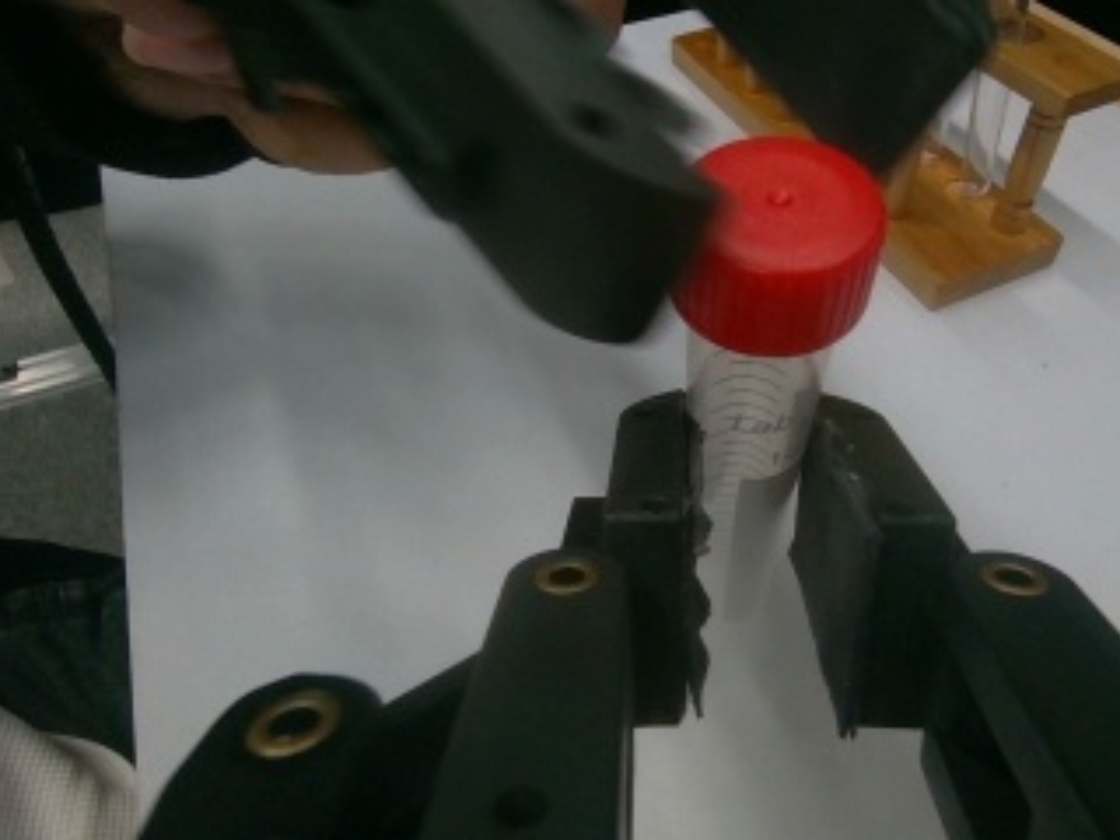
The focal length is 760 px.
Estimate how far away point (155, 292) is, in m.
0.324
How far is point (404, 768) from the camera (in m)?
0.063
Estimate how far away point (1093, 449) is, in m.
0.268
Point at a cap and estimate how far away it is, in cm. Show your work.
Position in the image: (771, 288)
Edges: (761, 356), (801, 143)
Size in pixels = sqrt((801 - 761)**2 + (356 - 143)**2) = 217 px
True size ~ 1.9 cm
Distance from the camera = focal length * true size / size in pixels = 760 * 1.9 / 217 = 6.7 cm
